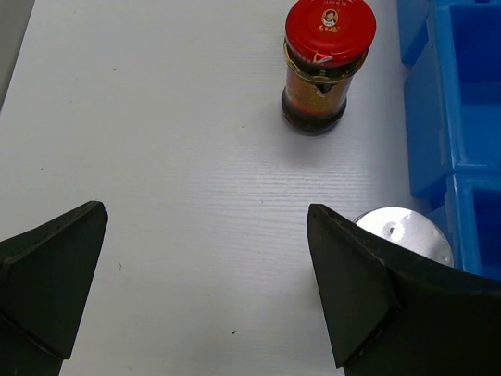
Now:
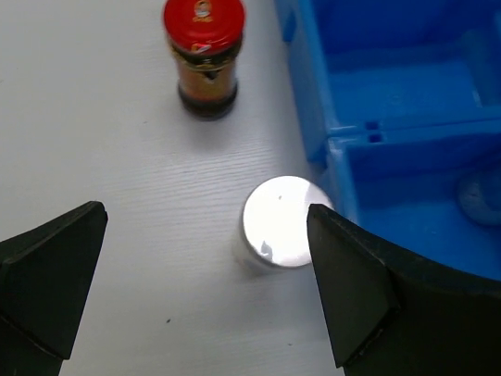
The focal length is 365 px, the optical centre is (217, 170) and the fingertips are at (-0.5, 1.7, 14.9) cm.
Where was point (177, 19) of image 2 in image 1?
[301, 26]
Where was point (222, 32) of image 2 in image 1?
[347, 45]
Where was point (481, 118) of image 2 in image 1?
out of view
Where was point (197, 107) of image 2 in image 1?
[301, 120]
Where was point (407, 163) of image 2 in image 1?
out of view
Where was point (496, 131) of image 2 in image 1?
out of view
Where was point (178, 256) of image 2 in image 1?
[253, 268]
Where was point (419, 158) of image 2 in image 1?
out of view
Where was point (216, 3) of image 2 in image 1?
[345, 13]
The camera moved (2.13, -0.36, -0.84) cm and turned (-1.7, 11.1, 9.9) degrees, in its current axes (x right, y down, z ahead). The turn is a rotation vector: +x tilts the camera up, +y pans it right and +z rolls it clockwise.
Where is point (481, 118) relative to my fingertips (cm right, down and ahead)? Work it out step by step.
Same point in image 1: out of view, so can't triangulate
Depth by eye ~ 28.1 cm
Right of the camera ~ 20.6 cm
Down from the camera ~ -4.1 cm
From the fingertips = (right, down, depth) - fingertips = (20.6, -4.1, 28.1) - (-0.5, 1.7, 14.9) = (21.1, -5.8, 13.2) cm
Would the fingertips close on that exact spot? no
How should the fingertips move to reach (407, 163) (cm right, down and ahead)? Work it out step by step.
Same point in image 1: out of view, so can't triangulate
Depth by eye ~ 33.3 cm
Right of the camera ~ 17.5 cm
Down from the camera ~ -0.6 cm
From the fingertips = (right, down, depth) - fingertips = (17.5, -0.6, 33.3) - (-0.5, 1.7, 14.9) = (18.0, -2.3, 18.4) cm
Would the fingertips close on that exact spot? no
